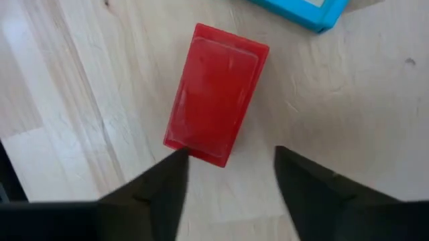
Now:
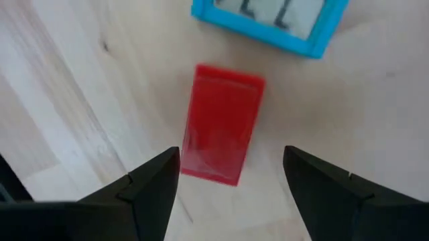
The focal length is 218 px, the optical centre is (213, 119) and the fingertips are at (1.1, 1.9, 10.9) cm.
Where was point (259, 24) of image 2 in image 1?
out of view
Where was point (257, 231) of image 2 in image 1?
[243, 227]
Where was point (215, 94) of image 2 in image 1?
[211, 57]
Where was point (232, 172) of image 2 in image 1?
[221, 149]
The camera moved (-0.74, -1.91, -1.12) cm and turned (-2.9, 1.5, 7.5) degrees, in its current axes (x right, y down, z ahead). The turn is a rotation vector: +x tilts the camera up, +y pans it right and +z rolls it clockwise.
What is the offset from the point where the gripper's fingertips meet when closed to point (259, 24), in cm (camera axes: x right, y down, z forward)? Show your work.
Match in image 1: out of view, so can't triangulate
Depth by eye ~ 9.7 cm
Right of the camera = (x - centre x) * depth / focal length = (259 - 213) * 9.7 / 218 = 2.0 cm
Down from the camera = (y - centre y) * depth / focal length = (24 - 119) * 9.7 / 218 = -4.2 cm
Offset = (right, down, depth) - fingertips = (2.0, -4.2, 9.7) - (1.1, 1.9, 10.9) = (0.9, -6.1, -1.2) cm
If I closed now, would that point be between the fingertips? no
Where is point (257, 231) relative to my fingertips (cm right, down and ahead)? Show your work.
Match in image 1: (243, 227)
Lens distortion: small
With the camera's turn undone = (243, 227) rotated by (2.9, -1.5, -7.5) degrees = (249, 209)
Disparity in y = 209 - 231 = -22 px
Pixels from centre = 209 - 119 = 90 px
Depth = (focal length * move down - pixels from centre * move ahead) / disparity = (218 * (-1.91) - 90 * (-1.12)) / (-22) = (-416.38 - (-100.8)) / (-22) = -315.58 / (-22) = 14.3 cm
Right of the camera = (x - centre x) * depth / focal length = (257 - 213) * 14.3 / 218 = 2.9 cm
Down from the camera = (y - centre y) * depth / focal length = (231 - 119) * 14.3 / 218 = 7.3 cm
Offset = (right, down, depth) - fingertips = (2.9, 7.3, 14.3) - (1.1, 1.9, 10.9) = (1.8, 5.4, 3.4) cm
If I closed now, would that point be between the fingertips? no
